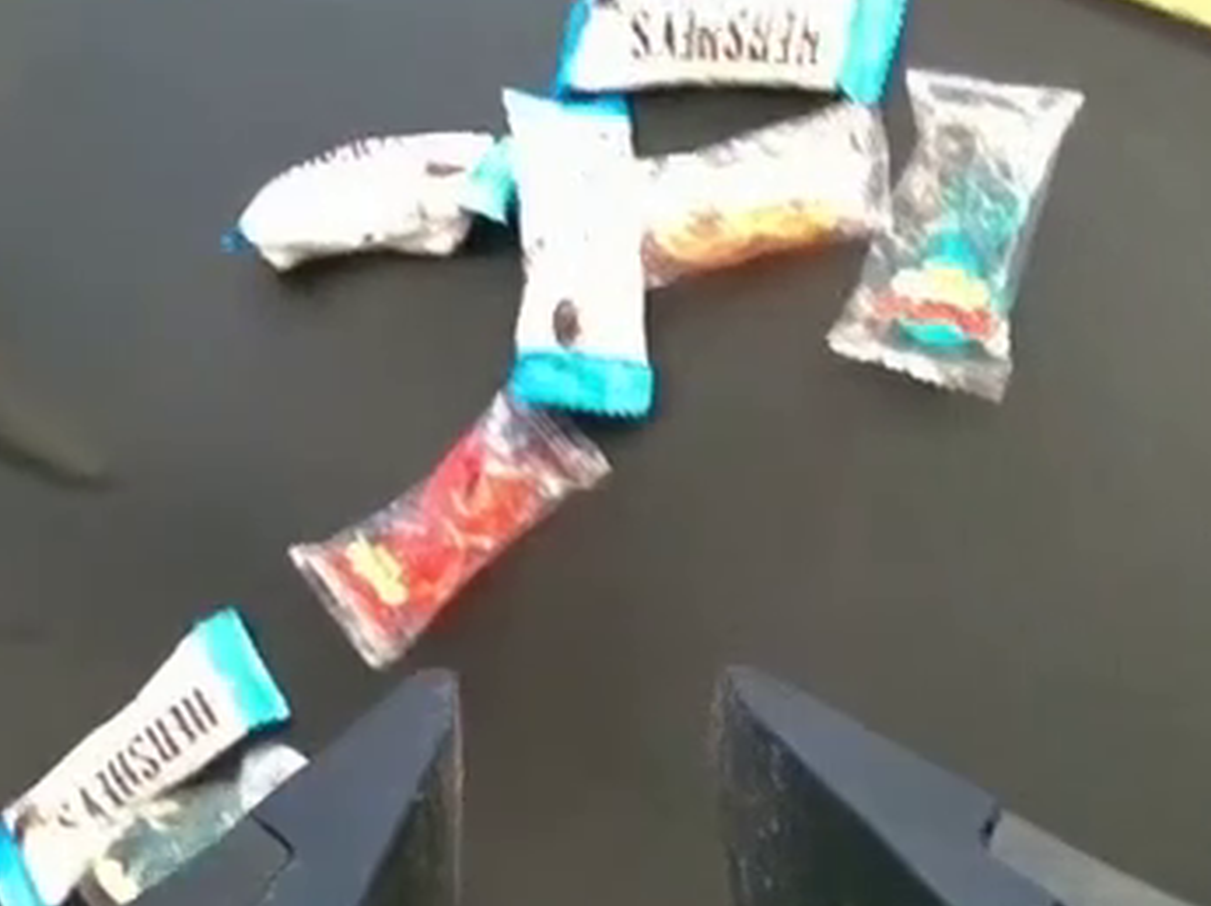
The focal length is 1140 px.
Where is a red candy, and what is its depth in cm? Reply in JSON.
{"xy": [397, 561], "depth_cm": 29.1}
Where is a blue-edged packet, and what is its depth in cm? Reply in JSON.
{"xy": [771, 29], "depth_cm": 28.4}
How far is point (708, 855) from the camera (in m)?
0.245
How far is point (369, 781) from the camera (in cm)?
7.8
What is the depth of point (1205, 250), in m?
0.243
